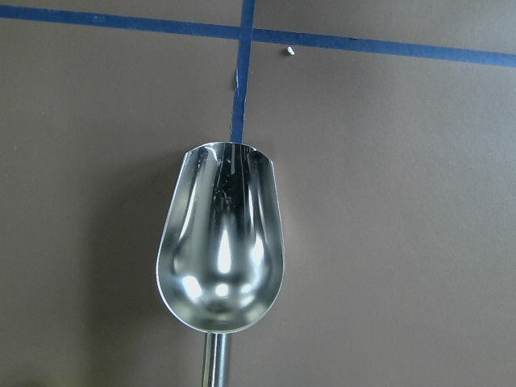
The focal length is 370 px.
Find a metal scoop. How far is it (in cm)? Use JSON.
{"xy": [219, 266], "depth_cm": 29.6}
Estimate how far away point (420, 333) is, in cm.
33.4
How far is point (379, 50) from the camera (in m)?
0.310
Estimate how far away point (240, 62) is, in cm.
31.0
